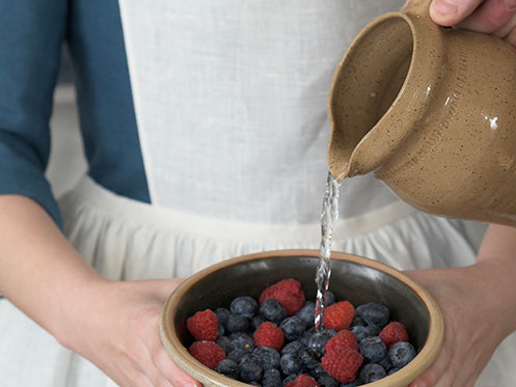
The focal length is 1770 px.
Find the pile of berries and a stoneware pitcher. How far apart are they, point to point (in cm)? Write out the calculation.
Pile of berries: pixel (298, 342), depth ≈ 122.1 cm
Stoneware pitcher: pixel (459, 120), depth ≈ 121.2 cm
Offset in the image plane ≈ 18.9 cm
Depth offset = 122.1 - 121.2 = 0.9 cm
Straight-line distance = √(offset in the image plane² + depth offset²) = √(18.9² + 0.9²) = 18.9 cm
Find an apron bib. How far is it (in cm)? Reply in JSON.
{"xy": [253, 48], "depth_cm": 146.4}
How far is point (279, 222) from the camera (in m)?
1.531
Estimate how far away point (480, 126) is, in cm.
121.9
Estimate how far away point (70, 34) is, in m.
1.548
